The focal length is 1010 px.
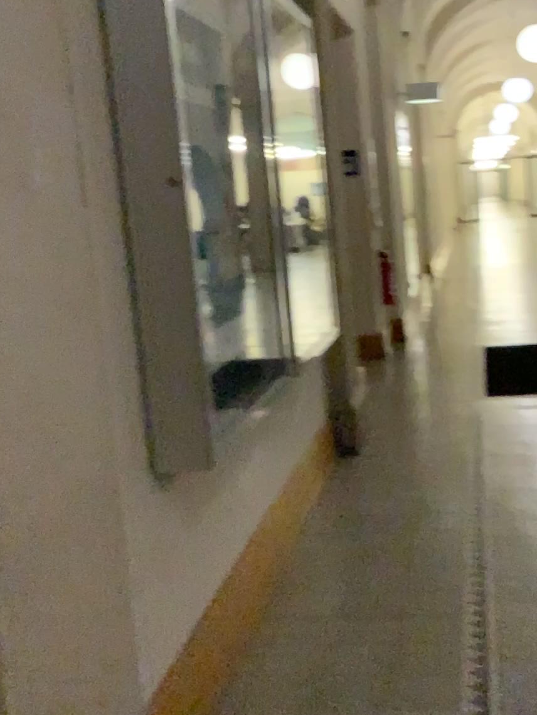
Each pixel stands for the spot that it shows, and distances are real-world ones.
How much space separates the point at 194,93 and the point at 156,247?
0.70 metres

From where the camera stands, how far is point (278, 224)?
3685 millimetres

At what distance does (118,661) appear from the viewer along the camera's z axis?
2.05 meters

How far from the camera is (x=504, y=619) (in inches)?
126

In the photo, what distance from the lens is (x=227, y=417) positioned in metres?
3.43

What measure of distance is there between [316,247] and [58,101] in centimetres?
282

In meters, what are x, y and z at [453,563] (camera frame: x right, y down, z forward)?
(0.67, 0.75, 3.70)

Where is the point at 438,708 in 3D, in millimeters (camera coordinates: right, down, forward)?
(454, 932, 2715)

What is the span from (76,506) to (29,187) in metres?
0.59

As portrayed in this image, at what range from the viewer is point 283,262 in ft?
12.4

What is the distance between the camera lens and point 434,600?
3.40 metres

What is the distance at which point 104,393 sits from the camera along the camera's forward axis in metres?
2.21

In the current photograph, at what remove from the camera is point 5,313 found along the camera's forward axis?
1.63 m

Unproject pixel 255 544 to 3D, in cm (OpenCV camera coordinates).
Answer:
(-5, 68, 375)

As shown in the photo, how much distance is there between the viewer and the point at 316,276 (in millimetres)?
4598
